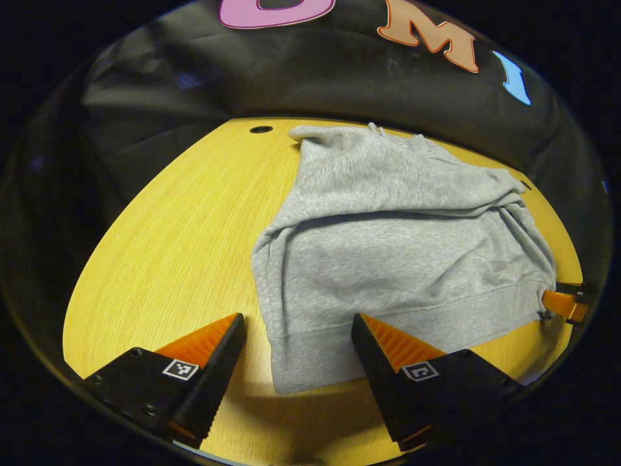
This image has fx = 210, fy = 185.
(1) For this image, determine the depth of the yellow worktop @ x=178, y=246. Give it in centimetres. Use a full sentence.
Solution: The range from the camera to the yellow worktop @ x=178, y=246 is 18.8 cm.
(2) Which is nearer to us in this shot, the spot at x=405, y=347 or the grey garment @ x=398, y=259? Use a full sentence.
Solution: In this photo, of the spot at x=405, y=347 and the grey garment @ x=398, y=259, the one closer to the camera is the spot at x=405, y=347.
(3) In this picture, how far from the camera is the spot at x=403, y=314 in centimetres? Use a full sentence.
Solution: The distance between the lens and the spot at x=403, y=314 is 13.9 cm.
